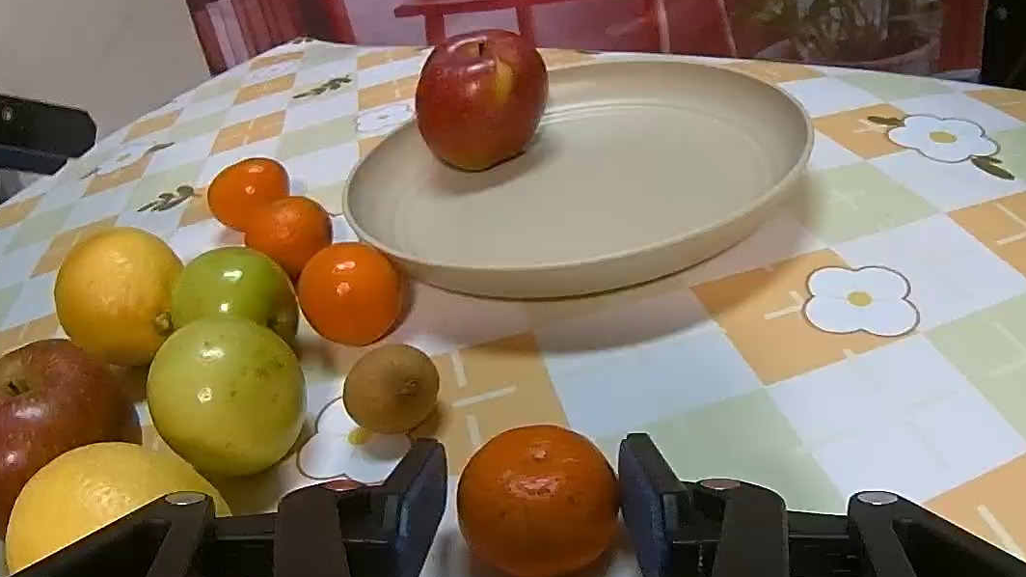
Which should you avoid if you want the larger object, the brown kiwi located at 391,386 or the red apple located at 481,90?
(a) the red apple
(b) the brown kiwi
b
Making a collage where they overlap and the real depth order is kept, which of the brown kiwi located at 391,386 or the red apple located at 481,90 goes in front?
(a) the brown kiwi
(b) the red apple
a
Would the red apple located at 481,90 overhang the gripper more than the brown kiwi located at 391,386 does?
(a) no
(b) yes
b
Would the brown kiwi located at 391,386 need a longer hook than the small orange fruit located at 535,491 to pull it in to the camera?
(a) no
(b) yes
b
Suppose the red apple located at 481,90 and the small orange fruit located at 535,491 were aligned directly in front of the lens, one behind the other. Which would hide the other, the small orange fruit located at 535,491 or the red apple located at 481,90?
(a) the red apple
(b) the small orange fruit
b
